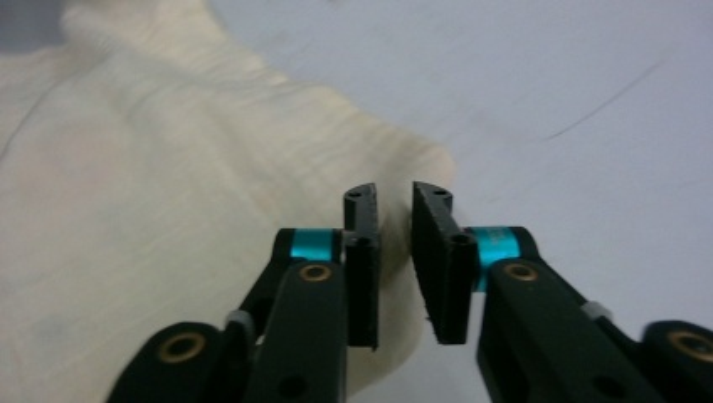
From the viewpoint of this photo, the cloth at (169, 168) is 17 cm away.
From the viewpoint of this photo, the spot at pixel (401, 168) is 16 cm away.
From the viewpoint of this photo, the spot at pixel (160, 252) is 15 cm away.
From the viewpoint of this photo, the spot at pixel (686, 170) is 17 cm away.
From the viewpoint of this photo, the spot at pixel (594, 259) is 15 cm away.
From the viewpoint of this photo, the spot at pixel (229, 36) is 22 cm away.
